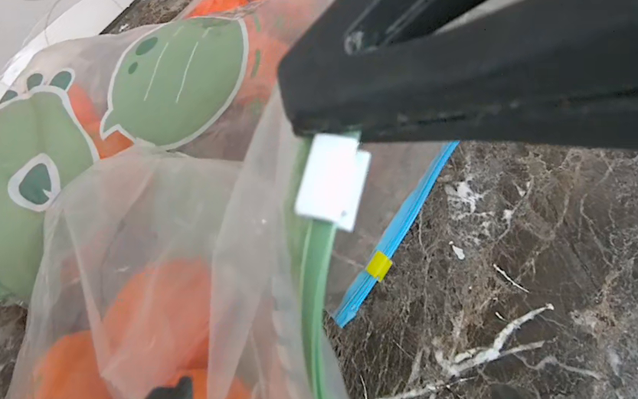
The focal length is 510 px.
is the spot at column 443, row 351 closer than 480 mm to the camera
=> Yes
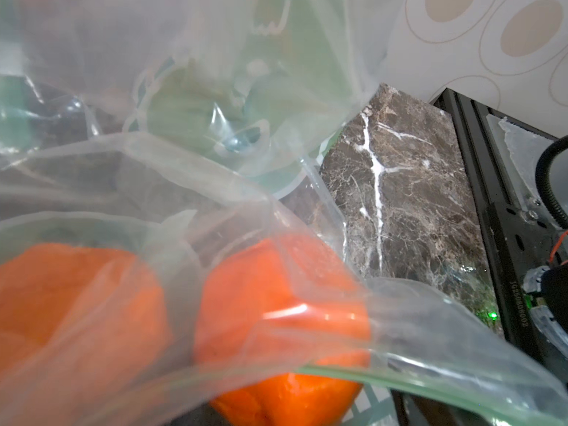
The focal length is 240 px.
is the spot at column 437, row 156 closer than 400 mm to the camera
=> Yes
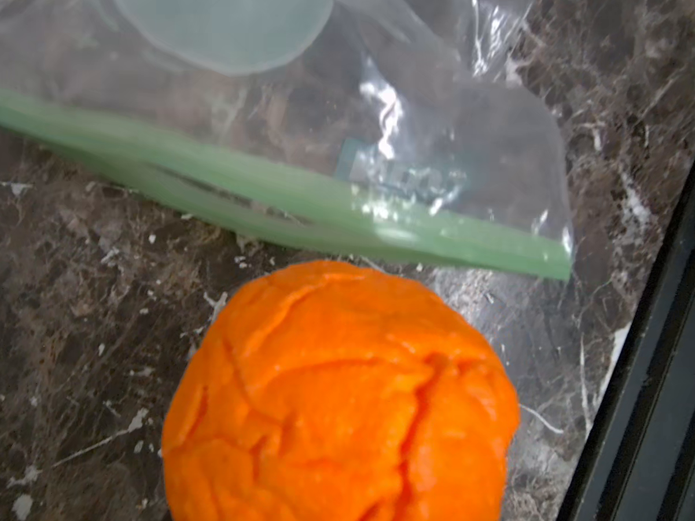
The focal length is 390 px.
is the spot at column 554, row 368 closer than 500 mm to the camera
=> Yes
